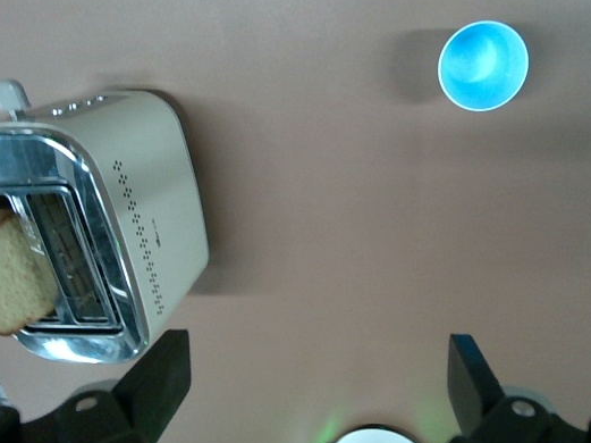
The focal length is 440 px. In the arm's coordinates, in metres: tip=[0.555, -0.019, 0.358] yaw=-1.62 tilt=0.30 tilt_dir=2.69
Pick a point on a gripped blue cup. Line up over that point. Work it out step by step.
Gripped blue cup: pixel (483, 58)
Spot straight below the gripper: (374, 132)
Offset right in the image: about 0.112 m
Offset up in the image: about 0.081 m
Image right, in the arm's axes = (cos(yaw), sin(yaw)) = (cos(-1.62), sin(-1.62)) = (-0.049, -0.999)
Image up, in the arm's axes = (-sin(yaw), cos(yaw)) = (0.999, -0.049)
Move = offset right * image right + offset up * image up = 0.112 * (-0.049, -0.999) + 0.081 * (0.999, -0.049) = (0.075, -0.116) m
Target = tip + move = (0.555, -0.019) + (0.075, -0.116) = (0.630, -0.135) m
Distance to move = sqrt(0.075^2 + (-0.116)^2) = 0.138 m
Lined up already (within 0.02 m)? 0.138 >= 0.02, so no
